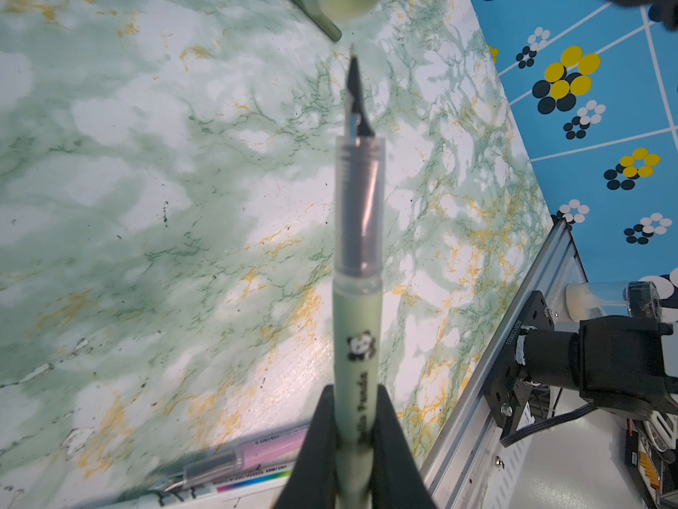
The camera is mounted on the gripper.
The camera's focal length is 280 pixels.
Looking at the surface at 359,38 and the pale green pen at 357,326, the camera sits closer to the pale green pen at 357,326.
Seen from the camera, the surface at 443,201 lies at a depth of 330 millimeters.
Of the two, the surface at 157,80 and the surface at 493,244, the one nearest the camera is the surface at 157,80.
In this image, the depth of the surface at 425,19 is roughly 355 millimeters.
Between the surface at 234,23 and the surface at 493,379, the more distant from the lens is the surface at 493,379.
